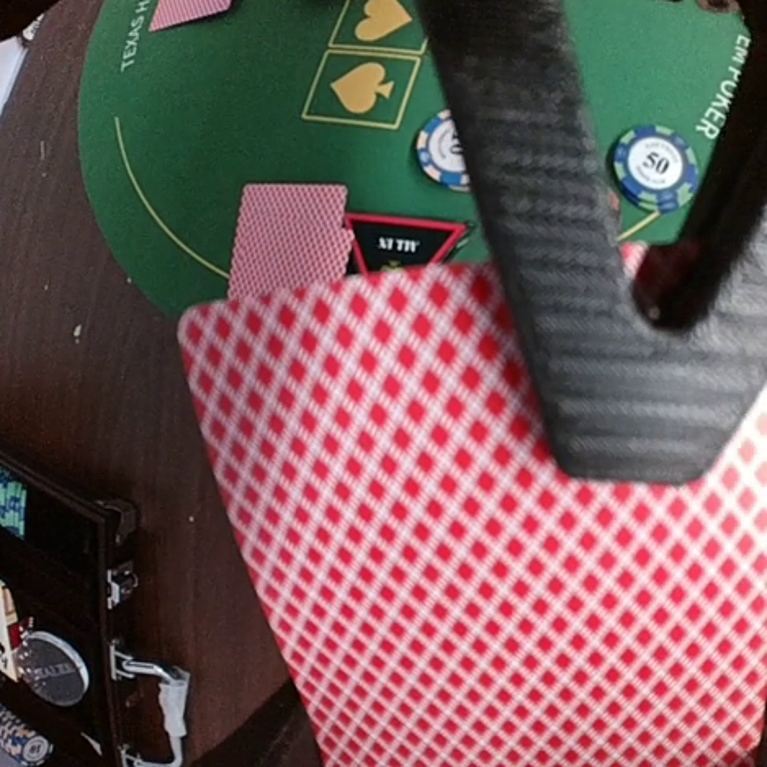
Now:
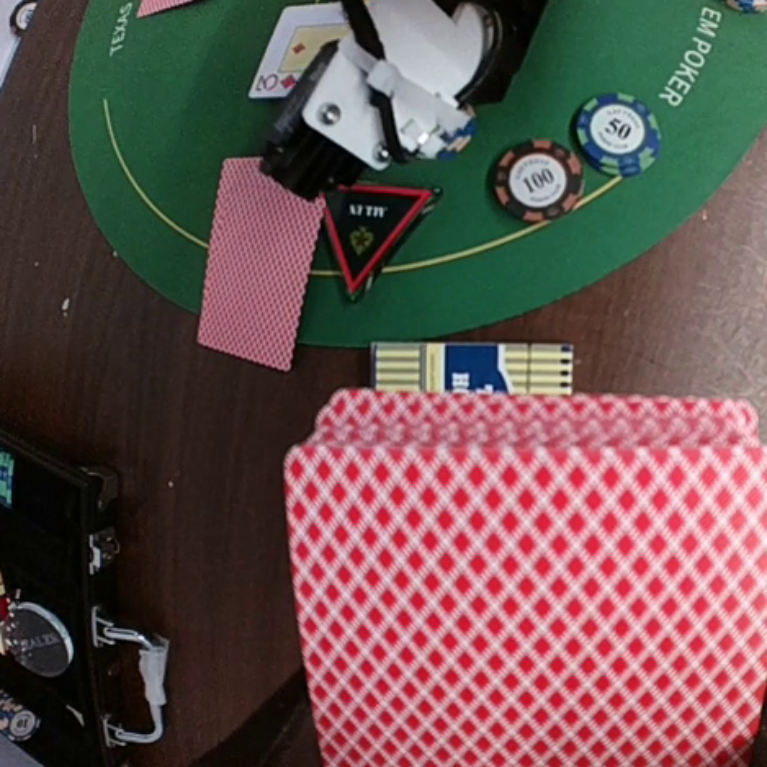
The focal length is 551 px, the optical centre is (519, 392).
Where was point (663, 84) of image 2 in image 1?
[699, 116]
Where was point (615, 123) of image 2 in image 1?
[653, 157]
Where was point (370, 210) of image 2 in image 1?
[401, 244]
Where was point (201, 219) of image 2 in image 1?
[221, 248]
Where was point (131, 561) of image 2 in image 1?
[150, 596]
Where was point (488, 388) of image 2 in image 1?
hidden
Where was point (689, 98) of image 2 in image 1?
[725, 131]
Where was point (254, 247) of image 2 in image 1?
[278, 279]
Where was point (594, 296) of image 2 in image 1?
hidden
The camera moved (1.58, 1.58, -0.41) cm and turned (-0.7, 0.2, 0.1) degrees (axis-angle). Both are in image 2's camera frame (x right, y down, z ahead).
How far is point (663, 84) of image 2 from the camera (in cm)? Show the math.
Same point in image 1: (699, 116)
Lens distortion: too large to triangulate
Depth ≈ 24.5 cm
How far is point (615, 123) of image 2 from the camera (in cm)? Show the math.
Same point in image 1: (653, 157)
Lens distortion: too large to triangulate
Depth ≈ 24.2 cm
